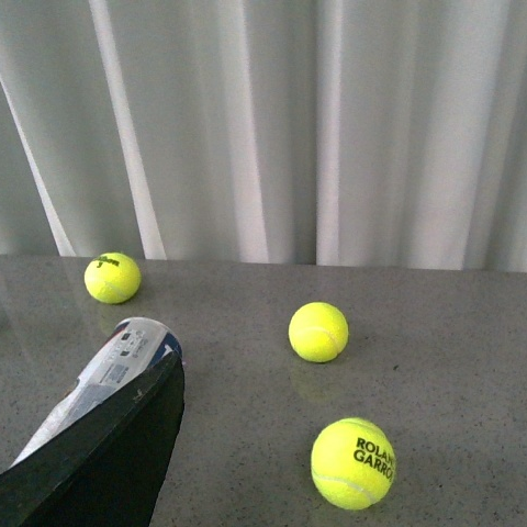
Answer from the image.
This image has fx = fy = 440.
The gripper needs to line up with the can; what side-to-side move does that take, in cm? Reply in plain English. -> 17.7 centimetres to the left, approximately.
Estimate how far from the lens the can is. I need it in cm. Reply in plain English. -> About 39.7 centimetres.
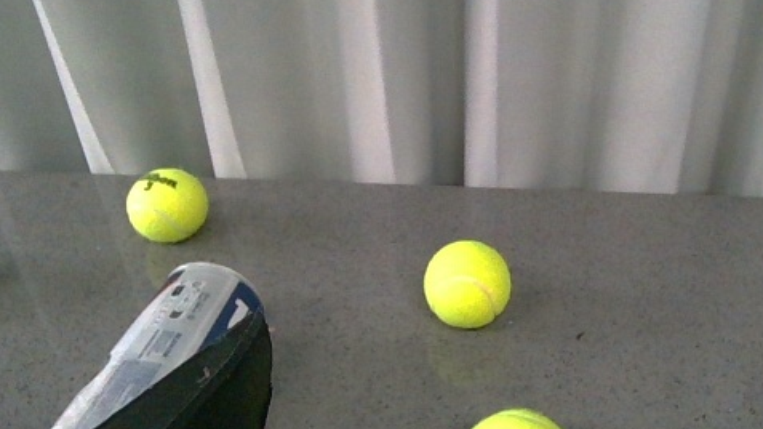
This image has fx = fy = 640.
The gripper needs to line up with the ball at (467,284); what side-to-side move does that take, in cm? Reply in plain English. -> 1.4 centimetres to the left, approximately.
Estimate how far from the lens the can is. I need it in cm. Reply in plain English. -> About 38.3 centimetres.
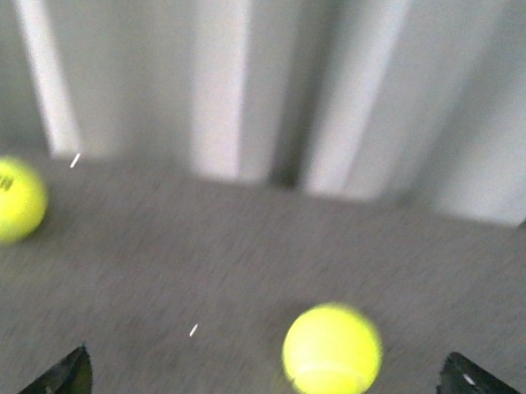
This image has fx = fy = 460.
The gripper needs to line up with the ball at (333,353); what side-to-side move does that take, in cm? Reply in plain English. -> 6.5 centimetres to the right, approximately.
Estimate how far from the lens the ball at (333,353) is. I need it in cm. Reply in plain English. -> About 29.6 centimetres.
